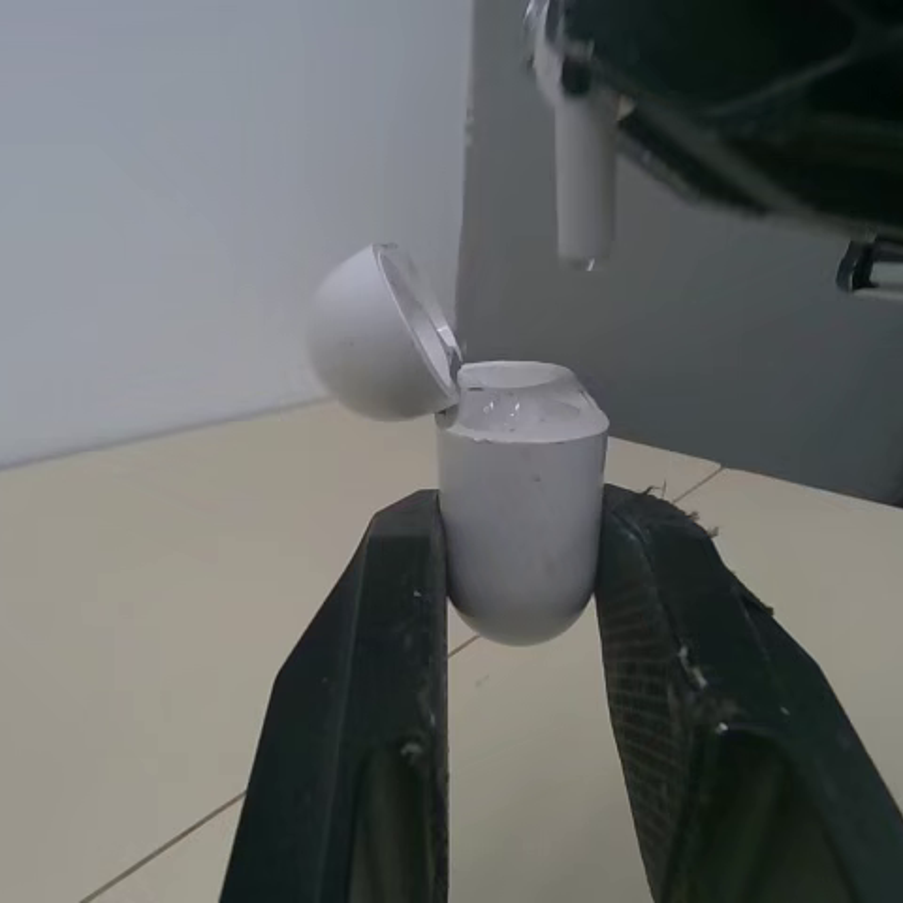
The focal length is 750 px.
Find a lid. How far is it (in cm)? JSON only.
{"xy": [380, 358], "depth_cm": 8.0}
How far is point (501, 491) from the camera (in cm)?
8.2
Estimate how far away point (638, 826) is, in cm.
7.5
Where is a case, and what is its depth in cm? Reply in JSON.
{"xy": [516, 505], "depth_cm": 8.1}
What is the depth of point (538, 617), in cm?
8.6
